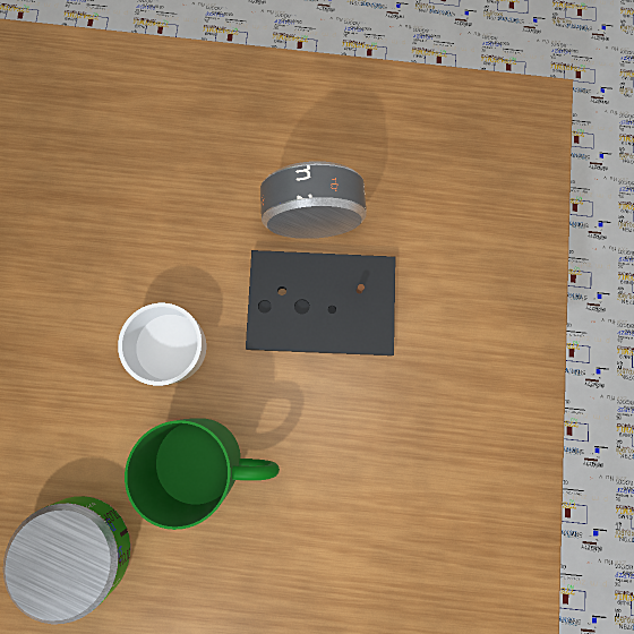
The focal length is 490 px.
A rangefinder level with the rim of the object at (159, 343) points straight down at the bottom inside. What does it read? 0.027 m
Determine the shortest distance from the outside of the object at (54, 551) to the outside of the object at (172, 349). 0.102 m
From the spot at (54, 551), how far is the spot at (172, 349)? 0.172 m
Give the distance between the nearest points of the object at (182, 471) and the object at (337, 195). 0.161 m
